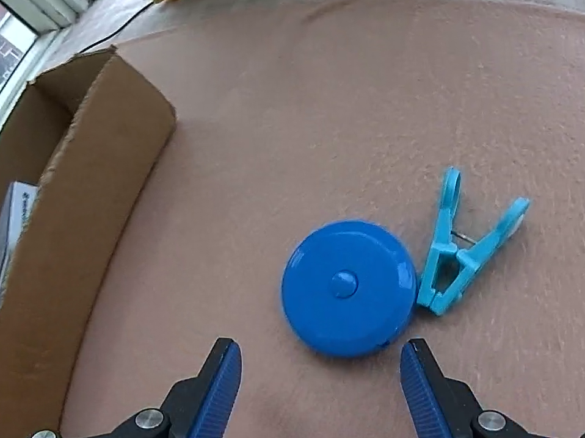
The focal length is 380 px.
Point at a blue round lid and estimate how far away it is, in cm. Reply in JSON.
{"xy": [349, 279], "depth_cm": 13.1}
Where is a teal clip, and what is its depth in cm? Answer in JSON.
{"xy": [471, 259], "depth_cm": 11.9}
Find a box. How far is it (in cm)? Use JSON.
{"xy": [85, 133], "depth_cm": 15.5}
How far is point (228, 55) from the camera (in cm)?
22.5
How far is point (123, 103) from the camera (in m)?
0.171
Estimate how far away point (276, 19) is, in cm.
22.2
